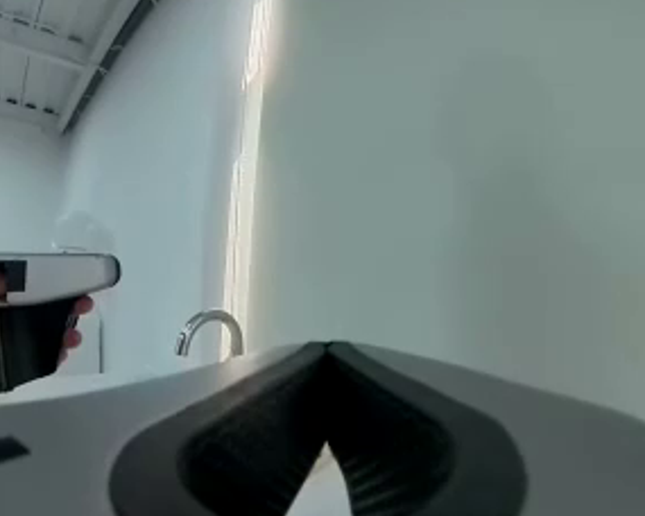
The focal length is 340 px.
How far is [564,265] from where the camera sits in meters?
0.516

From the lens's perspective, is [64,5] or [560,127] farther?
[64,5]

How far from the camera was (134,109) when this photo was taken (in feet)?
5.581

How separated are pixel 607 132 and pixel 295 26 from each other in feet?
3.229

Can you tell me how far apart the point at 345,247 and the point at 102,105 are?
9.113 feet

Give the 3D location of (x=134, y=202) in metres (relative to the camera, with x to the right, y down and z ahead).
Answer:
(-0.914, -0.237, 1.534)

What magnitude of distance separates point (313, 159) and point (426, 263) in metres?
0.426

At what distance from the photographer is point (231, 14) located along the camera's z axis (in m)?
1.011

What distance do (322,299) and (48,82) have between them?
13.220 ft

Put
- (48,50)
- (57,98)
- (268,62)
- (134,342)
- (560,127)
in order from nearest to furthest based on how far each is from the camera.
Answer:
(560,127)
(268,62)
(134,342)
(48,50)
(57,98)

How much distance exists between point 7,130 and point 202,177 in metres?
4.438

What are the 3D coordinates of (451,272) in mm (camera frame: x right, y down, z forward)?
(249, 34, 652)

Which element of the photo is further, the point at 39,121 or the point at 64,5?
the point at 39,121

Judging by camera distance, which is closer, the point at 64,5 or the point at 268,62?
the point at 268,62

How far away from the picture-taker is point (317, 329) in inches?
34.50

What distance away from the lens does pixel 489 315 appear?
1.980ft

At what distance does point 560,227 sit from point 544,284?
3.95 inches

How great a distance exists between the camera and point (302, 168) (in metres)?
0.933

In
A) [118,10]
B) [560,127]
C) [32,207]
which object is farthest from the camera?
[32,207]

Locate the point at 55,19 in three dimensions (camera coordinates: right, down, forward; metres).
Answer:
(-2.165, -1.747, 1.856)

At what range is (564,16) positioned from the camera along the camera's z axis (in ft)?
1.532

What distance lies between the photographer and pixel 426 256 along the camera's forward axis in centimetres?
68.8

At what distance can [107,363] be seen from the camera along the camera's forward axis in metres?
1.731
